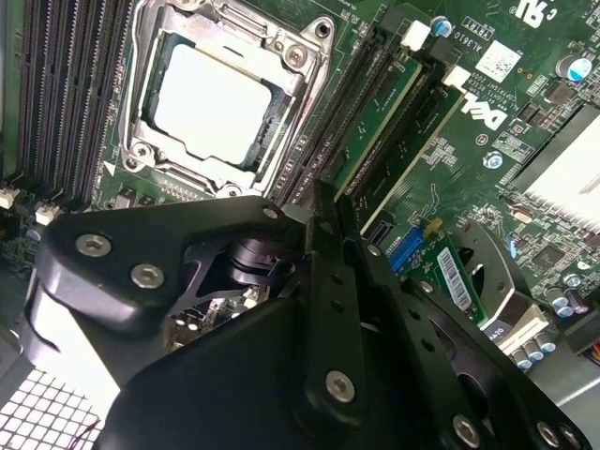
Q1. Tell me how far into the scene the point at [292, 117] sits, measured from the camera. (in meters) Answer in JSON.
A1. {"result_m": 0.160}

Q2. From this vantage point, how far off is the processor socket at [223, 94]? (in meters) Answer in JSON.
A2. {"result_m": 0.154}

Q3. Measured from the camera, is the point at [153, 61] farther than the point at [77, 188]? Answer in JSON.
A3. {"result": false}

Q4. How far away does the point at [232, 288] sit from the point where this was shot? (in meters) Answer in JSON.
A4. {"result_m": 0.106}

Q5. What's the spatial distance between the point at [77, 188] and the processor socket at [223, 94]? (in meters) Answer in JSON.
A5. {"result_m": 0.098}

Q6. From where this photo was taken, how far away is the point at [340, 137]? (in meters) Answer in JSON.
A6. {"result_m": 0.165}

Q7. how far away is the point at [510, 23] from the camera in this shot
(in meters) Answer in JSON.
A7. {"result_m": 0.137}

